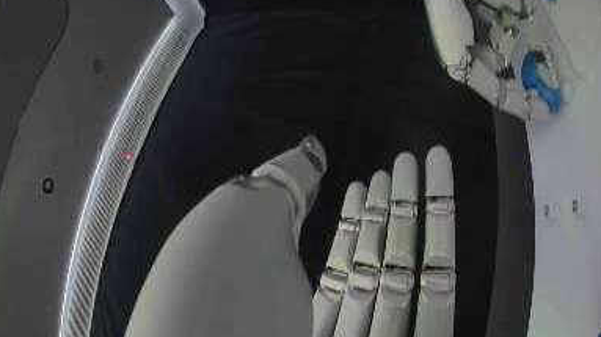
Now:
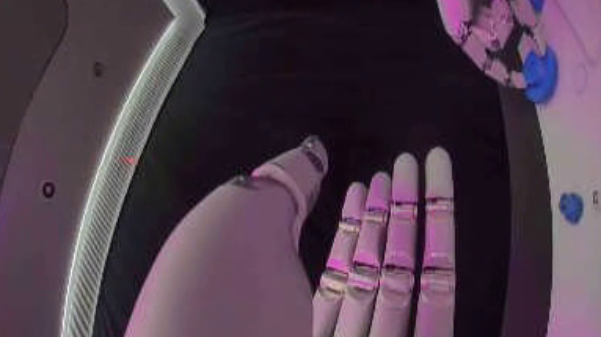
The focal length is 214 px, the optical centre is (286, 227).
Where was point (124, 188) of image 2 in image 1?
[123, 186]
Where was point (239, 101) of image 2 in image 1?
[238, 100]
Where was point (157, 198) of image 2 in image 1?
[156, 196]
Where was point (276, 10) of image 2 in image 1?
[276, 9]
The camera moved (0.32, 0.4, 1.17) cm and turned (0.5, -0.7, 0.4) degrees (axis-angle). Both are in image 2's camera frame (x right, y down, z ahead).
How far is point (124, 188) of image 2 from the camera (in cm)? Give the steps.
Same point in image 1: (123, 186)
Lens distortion: too large to triangulate
Depth by eye ≈ 119.7 cm
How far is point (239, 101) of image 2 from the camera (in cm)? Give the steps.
Same point in image 1: (238, 100)
Lens distortion: too large to triangulate
Depth by eye ≈ 87.7 cm
